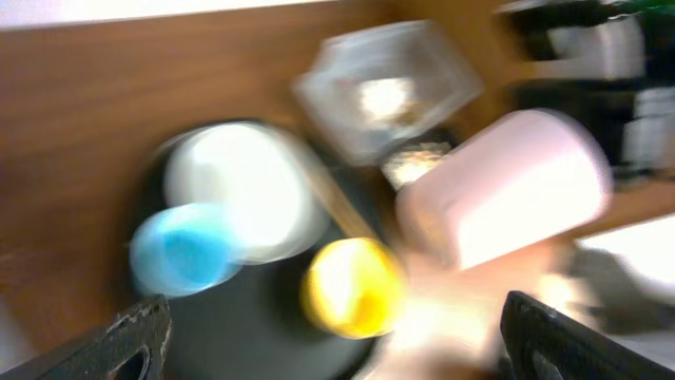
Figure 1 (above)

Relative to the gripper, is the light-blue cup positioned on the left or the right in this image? Left
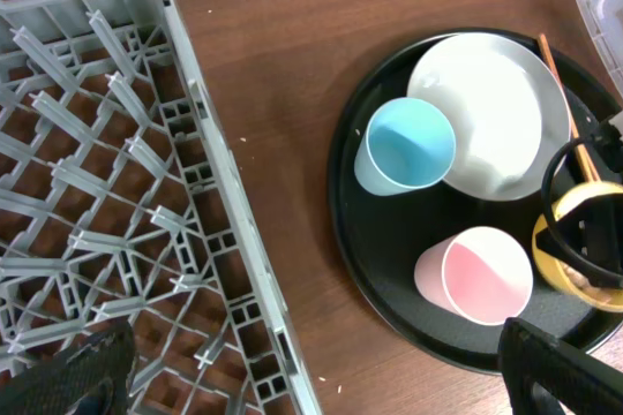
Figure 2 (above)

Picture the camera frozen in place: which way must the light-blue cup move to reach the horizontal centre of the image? Left
